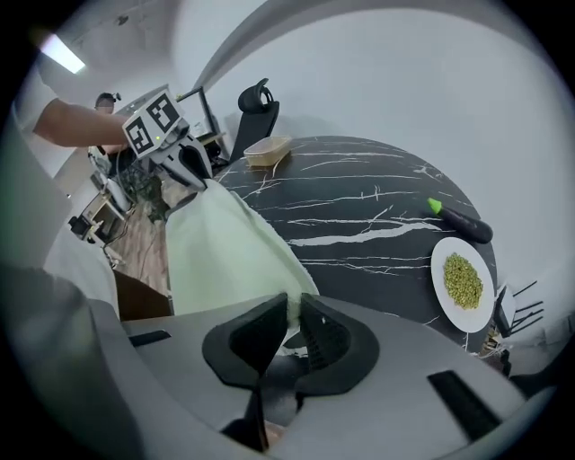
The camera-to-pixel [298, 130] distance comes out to 81cm.
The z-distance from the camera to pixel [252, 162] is 39cm.
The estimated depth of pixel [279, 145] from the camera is 38cm.
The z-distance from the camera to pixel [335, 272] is 17cm.
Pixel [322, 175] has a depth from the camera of 32cm.
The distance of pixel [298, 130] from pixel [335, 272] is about 97cm.
